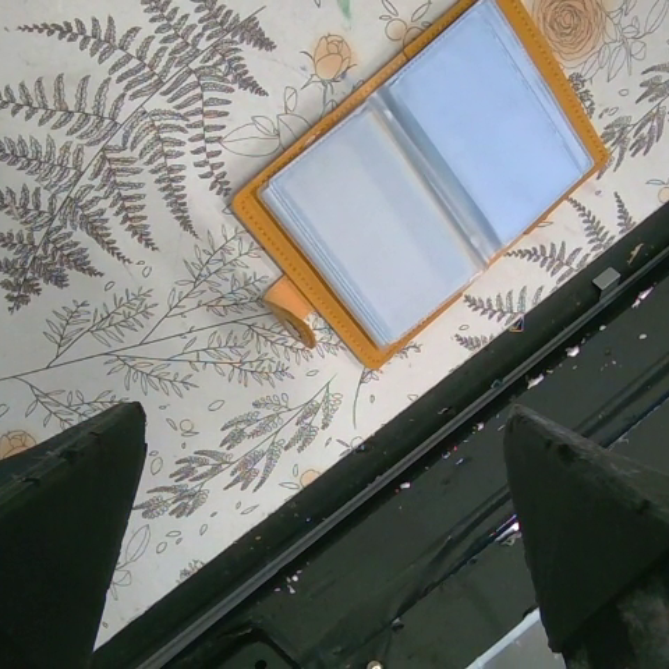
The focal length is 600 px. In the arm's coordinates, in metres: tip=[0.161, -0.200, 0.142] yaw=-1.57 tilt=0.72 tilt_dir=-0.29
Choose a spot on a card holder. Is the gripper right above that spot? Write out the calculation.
Card holder: at (450, 152)
Spot straight below the gripper: (252, 329)
Offset right in the picture ≈ 0.089 m
Offset up in the picture ≈ 0.080 m
Picture right, in the arm's axes = (cos(yaw), sin(yaw)) = (cos(-1.57), sin(-1.57)) = (0.001, -1.000)
Picture up, in the arm's axes = (-sin(yaw), cos(yaw)) = (1.000, 0.001)
Move = offset right × picture right + offset up × picture up = 0.089 × (0.001, -1.000) + 0.080 × (1.000, 0.001) = (0.080, -0.089) m
Goal = tip + move = (0.161, -0.200) + (0.080, -0.089) = (0.241, -0.289) m
Distance to move = √(0.080² + (-0.089)²) = 0.120 m
Lined up (within 0.02 m)? 0.120 ≥ 0.02, so no
